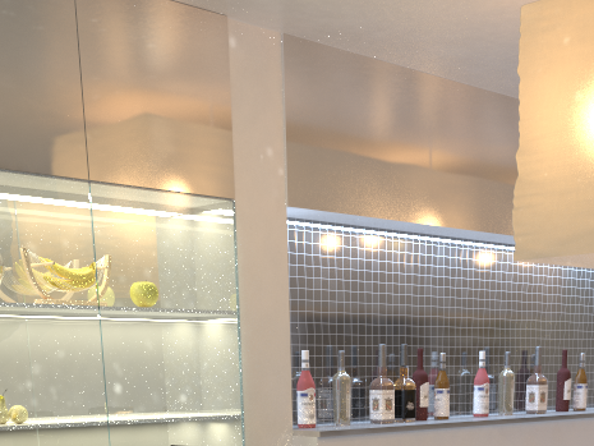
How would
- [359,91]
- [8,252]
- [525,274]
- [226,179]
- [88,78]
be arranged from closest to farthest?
[8,252] → [88,78] → [226,179] → [359,91] → [525,274]

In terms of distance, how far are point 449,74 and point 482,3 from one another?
523 millimetres

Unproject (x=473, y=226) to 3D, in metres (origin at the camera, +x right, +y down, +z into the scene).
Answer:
(0.46, 0.01, 2.97)

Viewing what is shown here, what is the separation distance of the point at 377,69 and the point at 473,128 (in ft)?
1.18

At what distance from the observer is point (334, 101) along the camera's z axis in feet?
8.72

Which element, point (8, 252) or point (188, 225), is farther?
point (188, 225)

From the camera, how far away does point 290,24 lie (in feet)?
8.27

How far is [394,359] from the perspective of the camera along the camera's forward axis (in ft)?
9.56

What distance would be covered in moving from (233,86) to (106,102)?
323mm

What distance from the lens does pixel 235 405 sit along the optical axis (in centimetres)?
236

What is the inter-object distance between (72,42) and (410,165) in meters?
0.92

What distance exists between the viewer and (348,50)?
2698mm

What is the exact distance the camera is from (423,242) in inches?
119

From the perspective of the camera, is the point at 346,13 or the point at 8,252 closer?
the point at 8,252

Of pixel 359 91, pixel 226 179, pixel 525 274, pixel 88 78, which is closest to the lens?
pixel 88 78

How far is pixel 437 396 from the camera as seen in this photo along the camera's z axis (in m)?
2.88

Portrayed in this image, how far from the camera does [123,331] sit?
2.20 meters

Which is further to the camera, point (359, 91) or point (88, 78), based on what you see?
point (359, 91)

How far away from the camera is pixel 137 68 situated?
7.55ft

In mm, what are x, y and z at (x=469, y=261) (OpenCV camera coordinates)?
(480, 96, 3153)

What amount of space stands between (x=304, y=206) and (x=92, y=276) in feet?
1.92

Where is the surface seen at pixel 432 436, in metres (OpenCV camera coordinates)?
(0.34, 0.49, 2.68)

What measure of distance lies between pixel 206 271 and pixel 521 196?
66 cm
